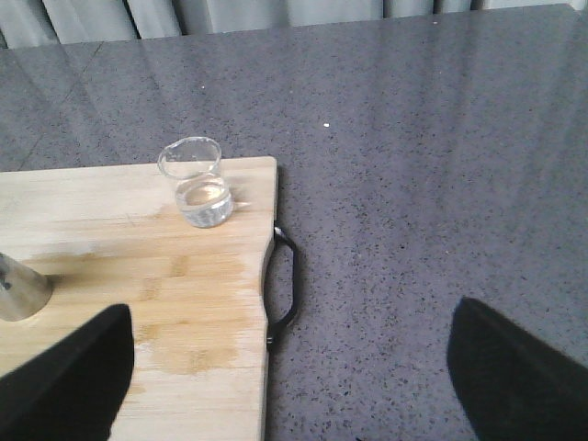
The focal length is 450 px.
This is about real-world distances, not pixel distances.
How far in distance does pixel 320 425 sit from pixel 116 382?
0.681 ft

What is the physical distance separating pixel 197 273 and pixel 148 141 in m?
0.22

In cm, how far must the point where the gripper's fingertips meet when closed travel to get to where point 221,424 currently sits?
17.7

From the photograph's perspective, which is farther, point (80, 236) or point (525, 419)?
point (80, 236)

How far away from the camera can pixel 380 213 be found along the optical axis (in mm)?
389

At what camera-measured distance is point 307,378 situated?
293 mm

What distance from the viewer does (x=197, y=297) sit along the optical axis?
1.075 ft

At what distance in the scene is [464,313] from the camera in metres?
0.10

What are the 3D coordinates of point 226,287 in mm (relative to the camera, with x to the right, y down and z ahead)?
(-52, 56, 331)

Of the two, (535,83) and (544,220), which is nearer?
(544,220)

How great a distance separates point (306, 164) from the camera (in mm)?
444

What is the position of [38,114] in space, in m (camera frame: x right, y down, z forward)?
(-0.316, -0.118, 0.553)

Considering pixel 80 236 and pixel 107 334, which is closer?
pixel 107 334

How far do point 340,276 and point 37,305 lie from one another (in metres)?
0.23

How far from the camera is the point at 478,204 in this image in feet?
1.27

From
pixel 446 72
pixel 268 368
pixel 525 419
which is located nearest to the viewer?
pixel 525 419

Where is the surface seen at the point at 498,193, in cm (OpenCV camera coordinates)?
(17.4, -1.5, 39.3)

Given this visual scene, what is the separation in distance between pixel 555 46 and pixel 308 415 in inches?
20.74

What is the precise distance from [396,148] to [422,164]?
0.112 ft

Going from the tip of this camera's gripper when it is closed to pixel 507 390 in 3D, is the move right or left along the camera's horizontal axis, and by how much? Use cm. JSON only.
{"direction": "right", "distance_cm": 3.8}

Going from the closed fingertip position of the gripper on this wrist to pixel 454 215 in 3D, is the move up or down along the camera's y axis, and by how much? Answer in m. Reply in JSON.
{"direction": "up", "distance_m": 0.028}

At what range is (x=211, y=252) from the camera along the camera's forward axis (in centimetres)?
35.5

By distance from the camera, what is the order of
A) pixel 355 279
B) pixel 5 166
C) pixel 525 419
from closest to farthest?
1. pixel 525 419
2. pixel 355 279
3. pixel 5 166

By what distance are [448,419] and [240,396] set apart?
0.409 ft

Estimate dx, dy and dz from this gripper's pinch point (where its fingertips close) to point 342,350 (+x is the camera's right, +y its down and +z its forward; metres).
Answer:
(0.030, 0.062, 0.187)

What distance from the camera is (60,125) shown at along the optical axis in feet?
1.75

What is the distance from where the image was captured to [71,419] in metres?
0.08
